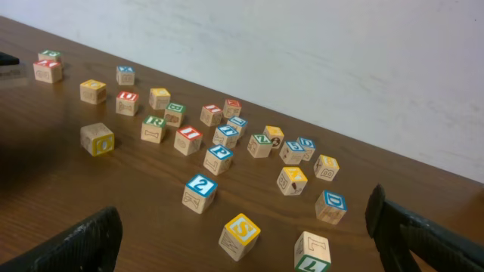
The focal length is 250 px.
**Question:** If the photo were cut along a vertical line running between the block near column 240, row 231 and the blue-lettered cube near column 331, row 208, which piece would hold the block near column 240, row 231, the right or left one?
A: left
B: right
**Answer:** A

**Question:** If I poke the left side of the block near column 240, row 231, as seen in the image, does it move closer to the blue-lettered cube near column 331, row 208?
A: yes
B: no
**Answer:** A

